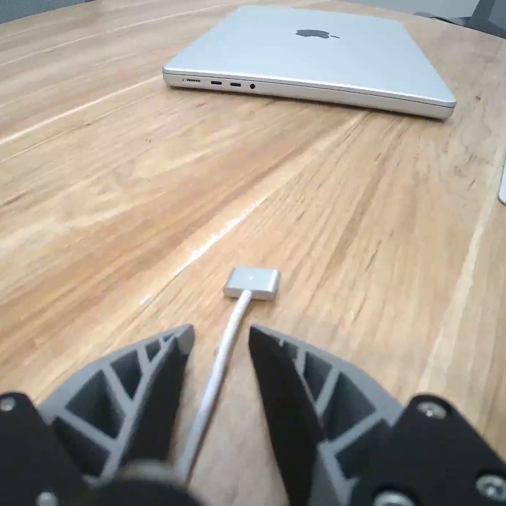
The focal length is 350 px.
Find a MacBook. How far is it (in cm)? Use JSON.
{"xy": [313, 55], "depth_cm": 29.6}
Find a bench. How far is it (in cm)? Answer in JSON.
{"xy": [58, 212], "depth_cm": 16.8}
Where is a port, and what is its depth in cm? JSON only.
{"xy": [192, 81], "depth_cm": 26.9}
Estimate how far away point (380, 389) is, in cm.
8.3
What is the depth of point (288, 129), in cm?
22.7
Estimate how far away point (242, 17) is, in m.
0.409
